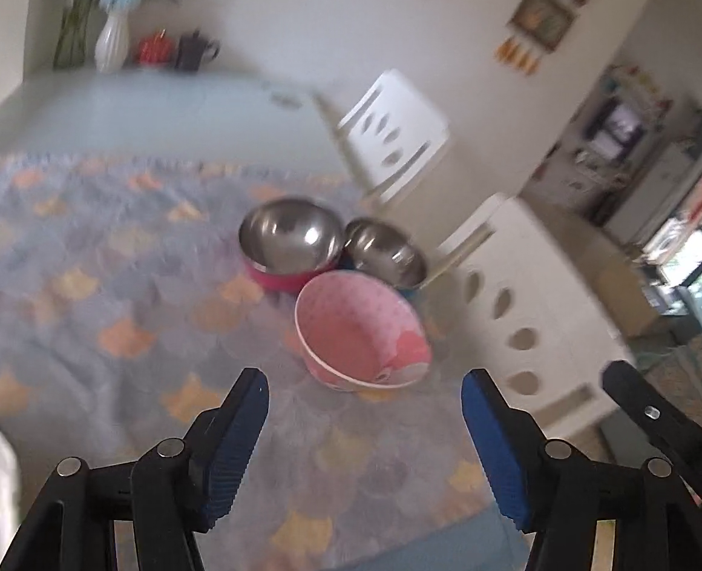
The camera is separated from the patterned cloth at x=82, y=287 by 0.325 meters.
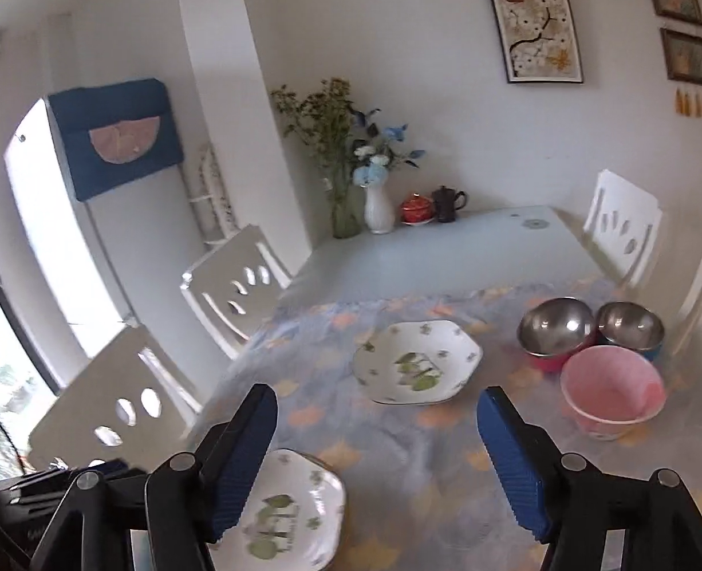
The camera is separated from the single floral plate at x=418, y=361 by 0.553 meters.
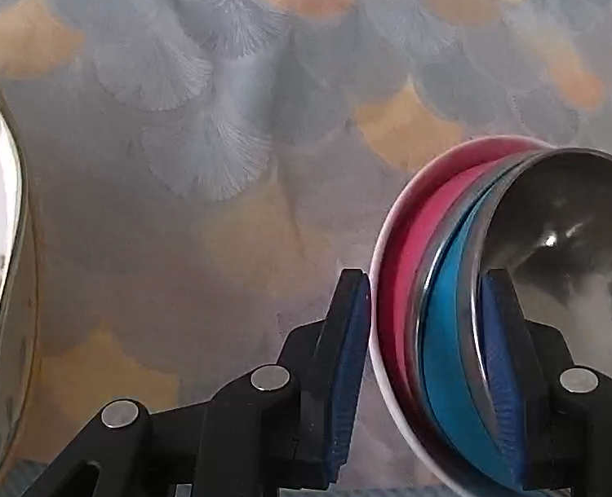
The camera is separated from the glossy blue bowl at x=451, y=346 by 0.116 meters.
